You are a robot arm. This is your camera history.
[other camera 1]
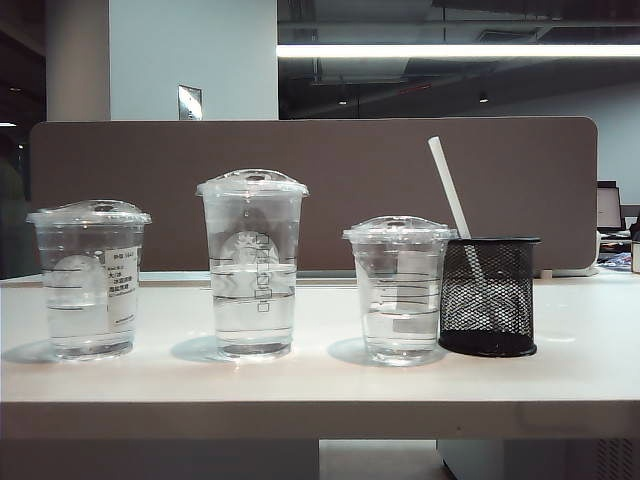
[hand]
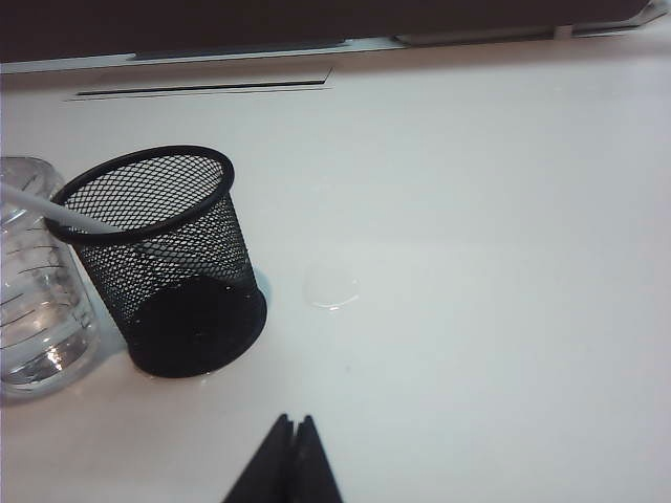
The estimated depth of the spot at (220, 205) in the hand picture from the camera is 23.0 cm.
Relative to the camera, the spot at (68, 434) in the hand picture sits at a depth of 24.1 cm.
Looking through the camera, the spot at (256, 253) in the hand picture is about 34.7 cm away.
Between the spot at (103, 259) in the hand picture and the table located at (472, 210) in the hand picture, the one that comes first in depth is the spot at (103, 259) in the hand picture.
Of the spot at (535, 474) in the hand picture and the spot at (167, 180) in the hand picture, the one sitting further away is the spot at (167, 180) in the hand picture.
